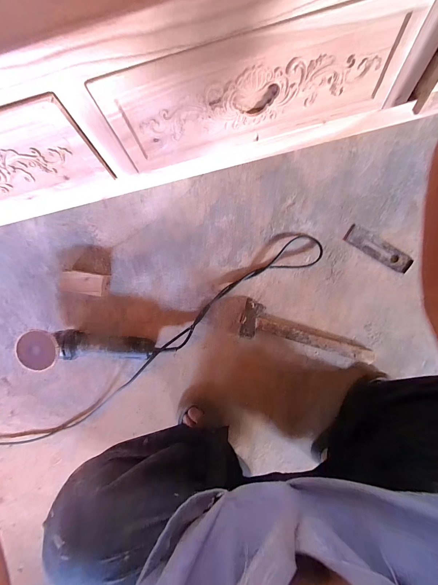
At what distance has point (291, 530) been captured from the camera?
0.658 feet

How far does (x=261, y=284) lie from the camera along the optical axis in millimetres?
618

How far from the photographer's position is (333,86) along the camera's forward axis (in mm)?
312

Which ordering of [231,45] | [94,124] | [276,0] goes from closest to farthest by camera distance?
[276,0] < [231,45] < [94,124]

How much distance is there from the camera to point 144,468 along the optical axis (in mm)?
334

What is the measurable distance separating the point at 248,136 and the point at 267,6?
138 mm

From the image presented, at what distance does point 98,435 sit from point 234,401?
38.2 cm

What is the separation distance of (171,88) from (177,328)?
1.581ft

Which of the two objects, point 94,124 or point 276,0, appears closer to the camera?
point 276,0

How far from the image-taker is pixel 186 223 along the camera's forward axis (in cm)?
61.1

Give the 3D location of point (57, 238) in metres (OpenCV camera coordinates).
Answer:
(-0.407, -0.137, 0.636)

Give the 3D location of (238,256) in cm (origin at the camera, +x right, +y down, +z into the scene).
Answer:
(4.8, -8.7, 61.3)

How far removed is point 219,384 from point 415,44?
2.158 ft

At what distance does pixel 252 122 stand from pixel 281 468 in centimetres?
77.1

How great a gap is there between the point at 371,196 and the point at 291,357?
420 millimetres

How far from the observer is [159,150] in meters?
0.356

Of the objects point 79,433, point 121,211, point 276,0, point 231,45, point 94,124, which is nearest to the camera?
point 276,0

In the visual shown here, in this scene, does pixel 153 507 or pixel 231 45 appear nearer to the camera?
pixel 231 45

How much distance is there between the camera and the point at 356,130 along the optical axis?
1.275 feet

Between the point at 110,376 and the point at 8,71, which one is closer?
the point at 8,71

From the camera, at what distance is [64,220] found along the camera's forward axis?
2.053 ft

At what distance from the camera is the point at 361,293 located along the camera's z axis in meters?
0.597

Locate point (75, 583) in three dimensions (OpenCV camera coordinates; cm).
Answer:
(-15.0, 30.5, 26.4)
